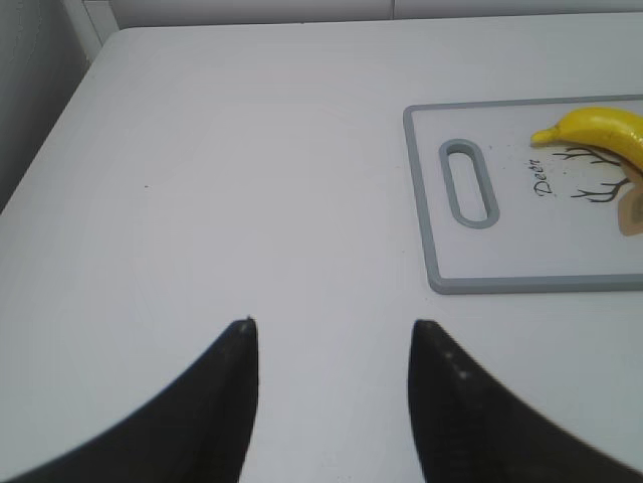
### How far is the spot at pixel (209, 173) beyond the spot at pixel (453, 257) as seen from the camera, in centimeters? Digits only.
8.4

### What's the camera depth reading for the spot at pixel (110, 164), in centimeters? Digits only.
49.5

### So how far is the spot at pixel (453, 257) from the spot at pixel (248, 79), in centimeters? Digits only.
32.9

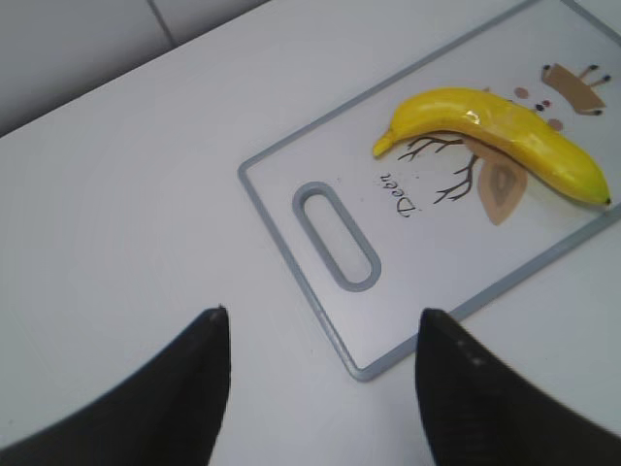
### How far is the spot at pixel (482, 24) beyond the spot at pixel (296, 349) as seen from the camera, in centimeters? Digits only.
10.1

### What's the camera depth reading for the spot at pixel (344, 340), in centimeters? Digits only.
36.4

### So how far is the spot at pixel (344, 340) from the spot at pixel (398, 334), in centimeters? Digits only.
4.1

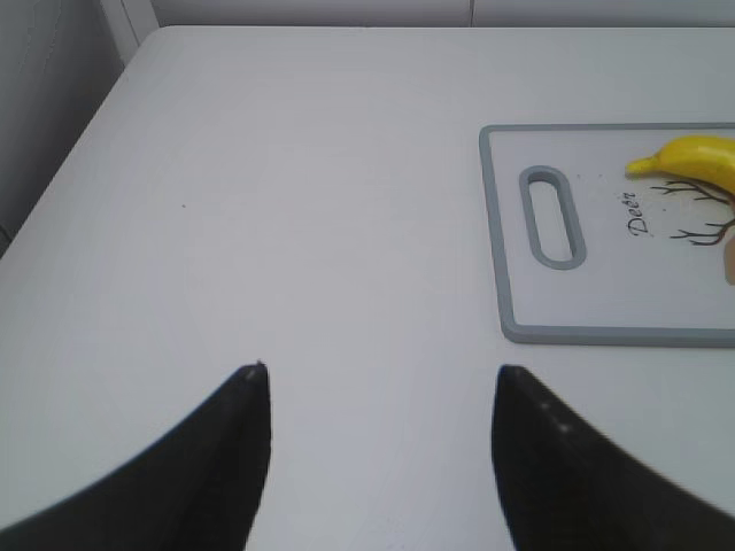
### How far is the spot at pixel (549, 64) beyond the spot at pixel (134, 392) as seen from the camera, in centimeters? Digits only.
22.3

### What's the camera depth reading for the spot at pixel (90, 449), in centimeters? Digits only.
33.9

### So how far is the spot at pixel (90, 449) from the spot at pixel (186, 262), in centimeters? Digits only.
14.8

